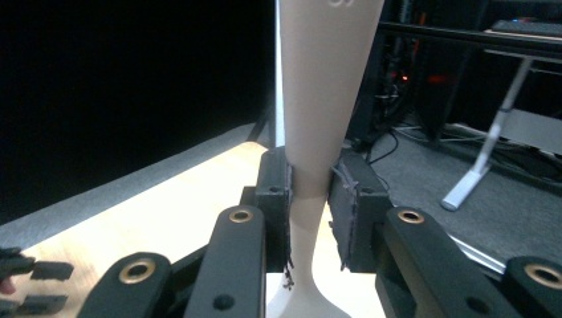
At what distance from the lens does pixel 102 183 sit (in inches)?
53.40

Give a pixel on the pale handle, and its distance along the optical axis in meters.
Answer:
(318, 133), 0.078 meters

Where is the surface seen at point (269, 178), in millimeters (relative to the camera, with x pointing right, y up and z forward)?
(-3, -6, 82)

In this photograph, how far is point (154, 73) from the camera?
1307 mm

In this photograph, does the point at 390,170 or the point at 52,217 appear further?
the point at 390,170

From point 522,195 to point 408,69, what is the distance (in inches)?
37.05

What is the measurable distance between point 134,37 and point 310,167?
1361 mm

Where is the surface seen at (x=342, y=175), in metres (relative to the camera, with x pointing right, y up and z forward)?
(0.018, -0.005, 0.086)

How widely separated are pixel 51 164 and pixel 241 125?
3.175ft

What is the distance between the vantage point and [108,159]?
4.373ft

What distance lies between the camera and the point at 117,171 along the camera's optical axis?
54.51 inches

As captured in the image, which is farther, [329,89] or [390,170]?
[390,170]

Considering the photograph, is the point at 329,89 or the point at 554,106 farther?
the point at 554,106

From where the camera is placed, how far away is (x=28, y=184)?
1.160 m

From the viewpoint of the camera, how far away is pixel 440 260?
5.6 cm

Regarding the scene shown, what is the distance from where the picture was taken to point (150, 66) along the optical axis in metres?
1.282

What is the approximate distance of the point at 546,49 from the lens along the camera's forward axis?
2.404 ft

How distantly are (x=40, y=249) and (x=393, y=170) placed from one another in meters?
1.498
